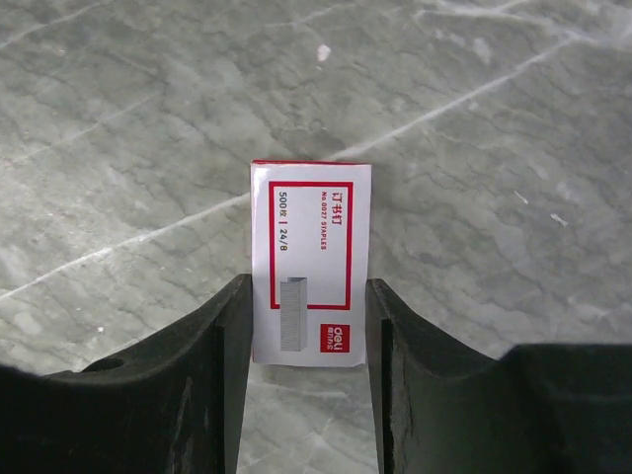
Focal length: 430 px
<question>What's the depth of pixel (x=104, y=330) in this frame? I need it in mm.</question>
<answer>It's roughly 157 millimetres from the lens.</answer>
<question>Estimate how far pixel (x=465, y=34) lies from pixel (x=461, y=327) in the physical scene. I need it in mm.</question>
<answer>It's about 105 millimetres.</answer>
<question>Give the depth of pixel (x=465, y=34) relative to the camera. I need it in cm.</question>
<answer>The camera is 14.3 centimetres from pixel (x=465, y=34).</answer>
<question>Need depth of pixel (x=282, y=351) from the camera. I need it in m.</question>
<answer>I'd estimate 0.147 metres.</answer>
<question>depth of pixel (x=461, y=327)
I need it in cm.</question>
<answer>The depth is 16.0 centimetres.</answer>
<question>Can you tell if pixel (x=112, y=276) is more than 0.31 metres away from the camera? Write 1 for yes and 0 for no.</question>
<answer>0</answer>
